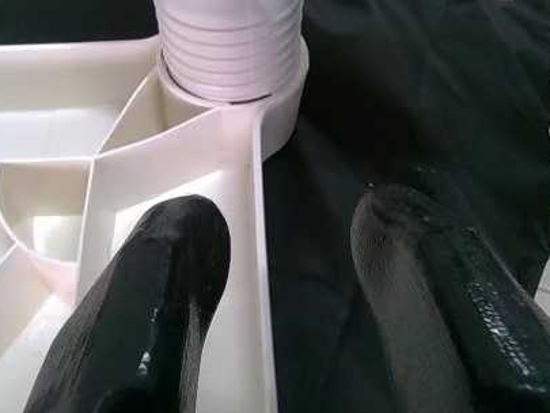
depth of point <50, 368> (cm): 6
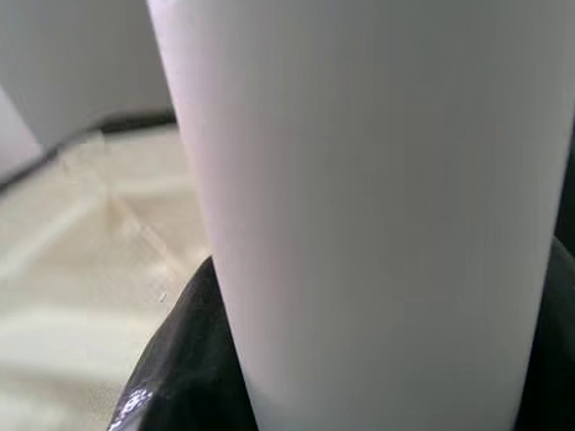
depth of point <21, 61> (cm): 90
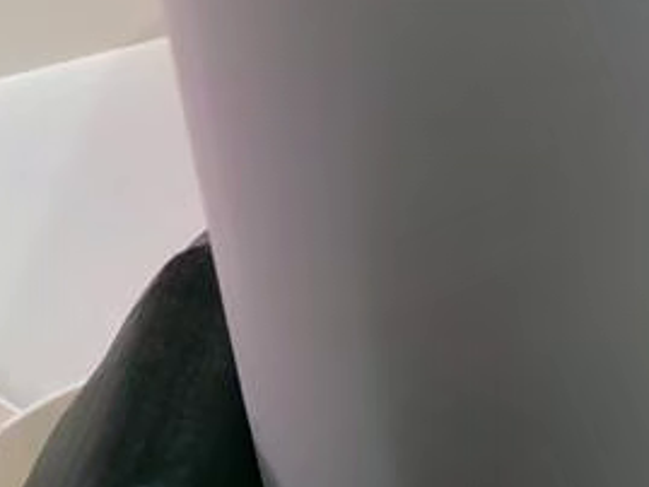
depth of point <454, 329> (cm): 5
